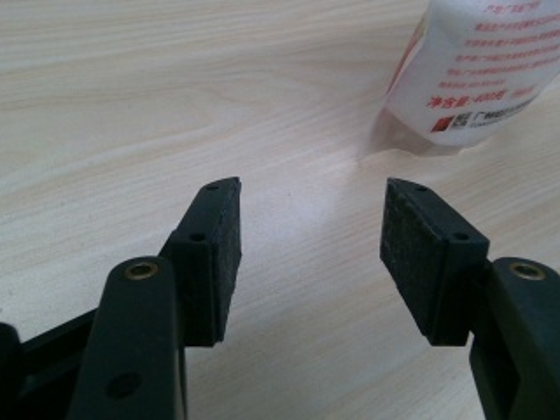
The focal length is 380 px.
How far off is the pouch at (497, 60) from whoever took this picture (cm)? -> About 13.3 cm
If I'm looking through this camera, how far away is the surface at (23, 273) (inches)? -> About 5.0 in
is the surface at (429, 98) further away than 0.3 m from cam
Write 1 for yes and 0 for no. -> 0
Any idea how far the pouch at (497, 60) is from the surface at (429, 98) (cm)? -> About 2.6 cm
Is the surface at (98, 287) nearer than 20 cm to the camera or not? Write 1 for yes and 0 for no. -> 1
